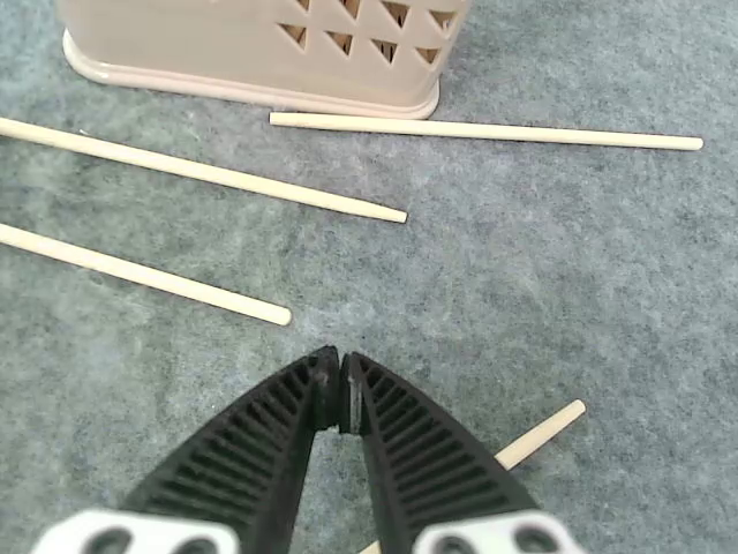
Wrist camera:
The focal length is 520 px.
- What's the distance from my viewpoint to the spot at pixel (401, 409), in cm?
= 10.9
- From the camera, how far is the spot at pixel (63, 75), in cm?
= 19.3
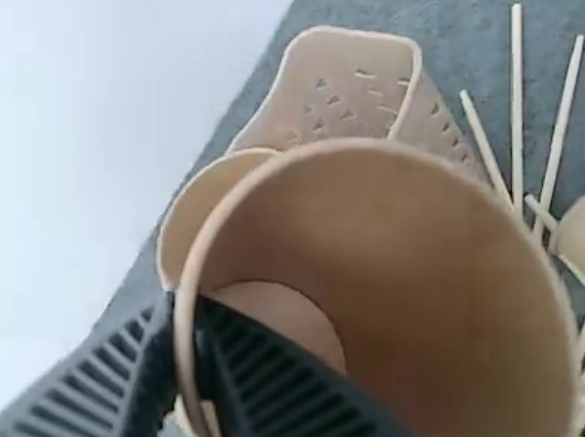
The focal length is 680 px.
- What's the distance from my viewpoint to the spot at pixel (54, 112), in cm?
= 43.9
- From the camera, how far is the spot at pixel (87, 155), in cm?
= 47.2
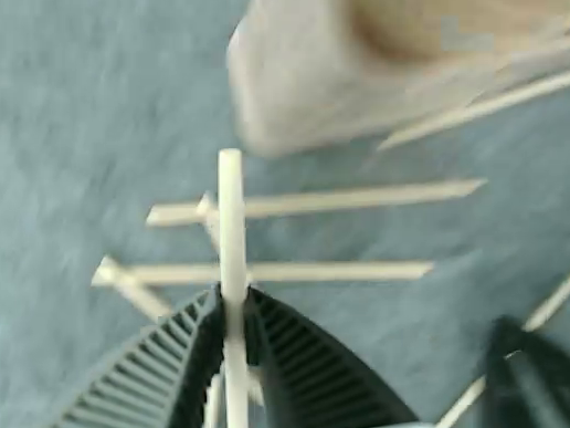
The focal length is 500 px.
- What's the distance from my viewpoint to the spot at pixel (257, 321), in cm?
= 11.2
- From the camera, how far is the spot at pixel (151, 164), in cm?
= 25.3
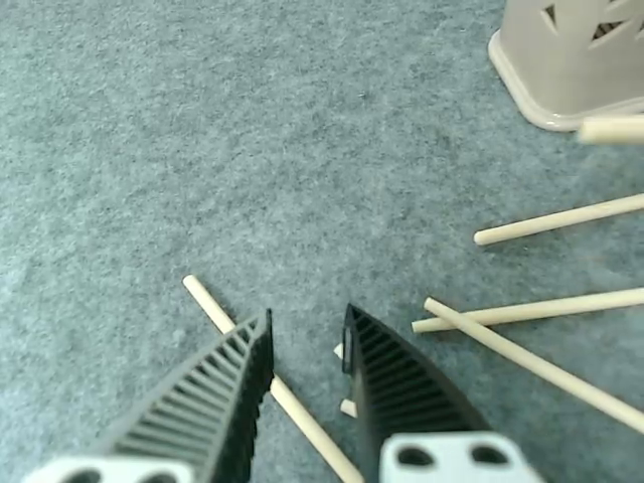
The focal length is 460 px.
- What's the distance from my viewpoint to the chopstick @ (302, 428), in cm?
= 14.3
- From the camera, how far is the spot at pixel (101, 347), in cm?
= 16.7
